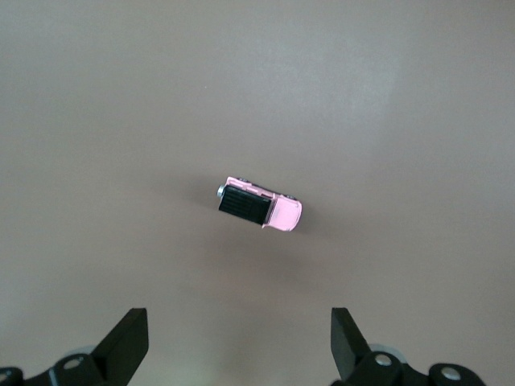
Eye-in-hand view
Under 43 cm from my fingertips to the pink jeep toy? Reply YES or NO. YES
